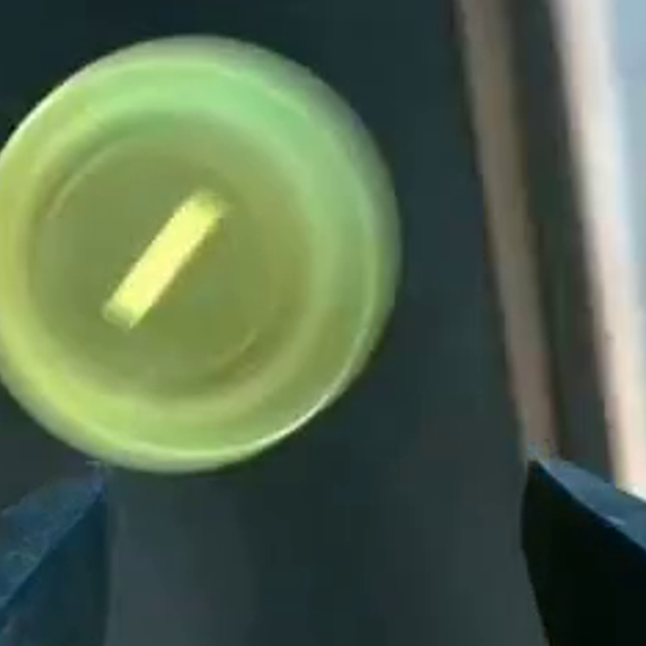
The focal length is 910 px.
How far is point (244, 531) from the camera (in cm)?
31.3
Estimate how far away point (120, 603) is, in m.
0.304
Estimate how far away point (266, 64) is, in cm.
29.9
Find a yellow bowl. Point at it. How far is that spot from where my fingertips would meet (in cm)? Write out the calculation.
Where the fingertips would meet: at (345, 518), depth ≈ 10.9 cm
Yellow bowl: at (186, 213), depth ≈ 29.4 cm
Forward = object depth - fingertip depth = 29.4 - 10.9 = 18.5 cm
Right of the fingertips ≈ -3.4 cm
Down from the fingertips ≈ -6.7 cm
Distance = sqrt(forward^2 + right^2 + down^2) = sqrt(18.5^2 + (-3.4)^2 + (-6.7)^2) = 20.0 cm
